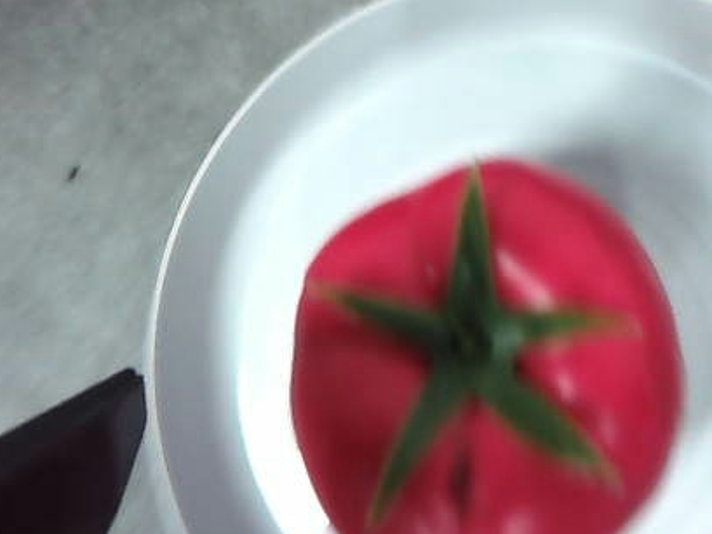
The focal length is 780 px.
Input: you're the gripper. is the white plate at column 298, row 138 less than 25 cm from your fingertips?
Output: yes
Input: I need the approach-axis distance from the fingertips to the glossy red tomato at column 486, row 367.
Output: roughly 0.4 in
